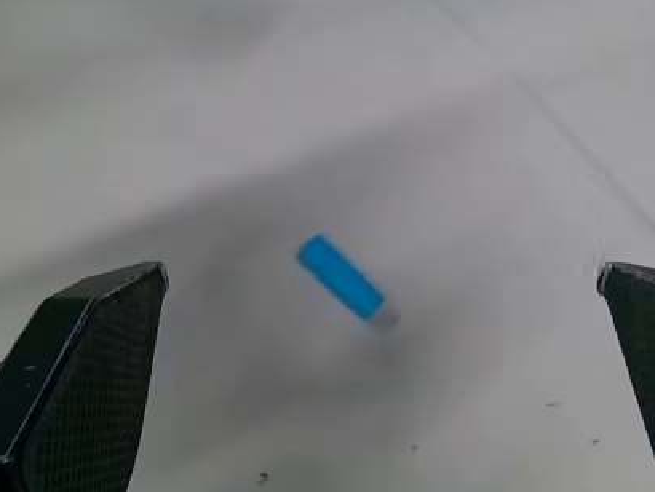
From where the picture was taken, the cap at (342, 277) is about 0.223 m away.
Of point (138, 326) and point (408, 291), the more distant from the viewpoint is point (408, 291).
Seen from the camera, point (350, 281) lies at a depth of 0.223 m.
